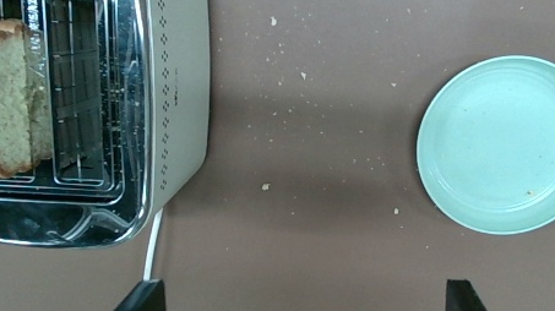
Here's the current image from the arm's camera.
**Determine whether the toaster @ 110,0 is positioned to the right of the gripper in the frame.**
No

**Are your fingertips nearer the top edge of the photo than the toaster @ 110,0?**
No.

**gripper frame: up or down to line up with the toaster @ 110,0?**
Move up.

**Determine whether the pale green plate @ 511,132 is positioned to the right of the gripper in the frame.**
Yes

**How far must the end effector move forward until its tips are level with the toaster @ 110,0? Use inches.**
Close to 6.8 inches.

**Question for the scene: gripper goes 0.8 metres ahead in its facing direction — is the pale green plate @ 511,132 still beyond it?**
No

